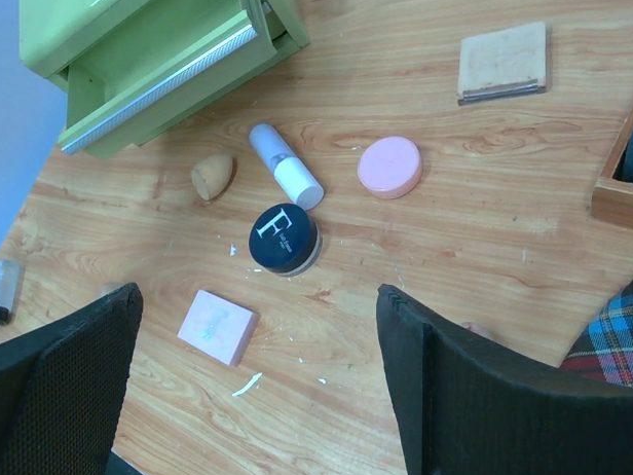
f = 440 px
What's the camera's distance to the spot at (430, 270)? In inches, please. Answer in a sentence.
The spot at (430, 270) has a depth from the camera of 13.9 in.

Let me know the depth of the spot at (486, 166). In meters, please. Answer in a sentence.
The camera is separated from the spot at (486, 166) by 0.367 m.

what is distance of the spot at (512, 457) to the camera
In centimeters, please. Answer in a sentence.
Seen from the camera, the spot at (512, 457) lies at a depth of 6.8 cm.

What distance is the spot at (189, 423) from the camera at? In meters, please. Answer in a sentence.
The estimated depth of the spot at (189, 423) from the camera is 0.389 m.

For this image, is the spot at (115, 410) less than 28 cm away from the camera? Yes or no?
yes

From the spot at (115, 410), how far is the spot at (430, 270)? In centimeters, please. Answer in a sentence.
In the real scene, the spot at (115, 410) and the spot at (430, 270) are separated by 27.5 cm, point to point.

